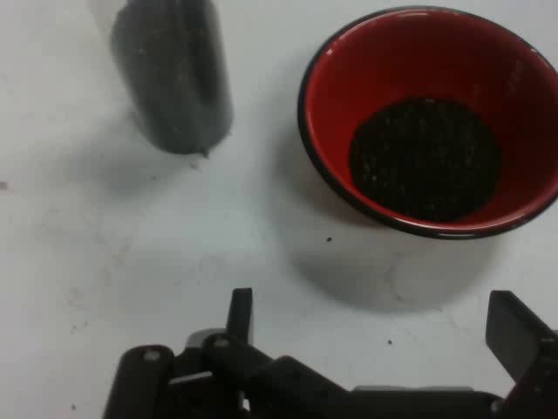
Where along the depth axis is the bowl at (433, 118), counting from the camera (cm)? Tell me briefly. Somewhere near 34.8 centimeters.
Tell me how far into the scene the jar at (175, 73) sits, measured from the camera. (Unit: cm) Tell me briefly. Approximately 28.4 centimeters.
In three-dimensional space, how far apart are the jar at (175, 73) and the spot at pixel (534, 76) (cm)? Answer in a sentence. They're about 20.6 centimeters apart.
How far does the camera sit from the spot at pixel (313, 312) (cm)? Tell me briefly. 31.0 centimeters from the camera.
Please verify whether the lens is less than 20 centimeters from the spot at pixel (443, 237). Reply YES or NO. NO
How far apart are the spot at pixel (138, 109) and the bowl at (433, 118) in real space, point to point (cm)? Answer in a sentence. I'd say 18.9 centimeters.
